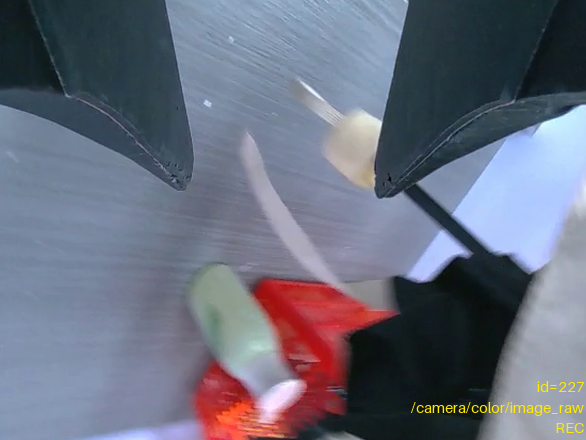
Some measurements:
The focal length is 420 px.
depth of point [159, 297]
49.9cm
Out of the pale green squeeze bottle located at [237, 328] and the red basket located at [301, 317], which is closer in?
the pale green squeeze bottle
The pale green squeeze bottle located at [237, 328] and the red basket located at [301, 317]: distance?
9.8cm
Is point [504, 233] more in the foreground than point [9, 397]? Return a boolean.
false
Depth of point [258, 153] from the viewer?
46.3cm
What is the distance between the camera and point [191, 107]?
39.1cm
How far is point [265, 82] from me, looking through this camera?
42.0cm
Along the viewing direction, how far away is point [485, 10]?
7.6cm
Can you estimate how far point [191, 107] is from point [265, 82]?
8.0cm
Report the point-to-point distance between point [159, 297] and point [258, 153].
21.3cm
